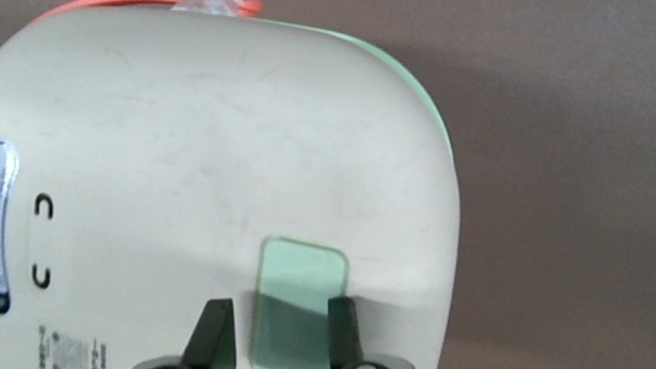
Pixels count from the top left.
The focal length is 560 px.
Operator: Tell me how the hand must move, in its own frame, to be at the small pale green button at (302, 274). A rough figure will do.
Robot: Right: 0cm, up: 1cm and forward: 1cm
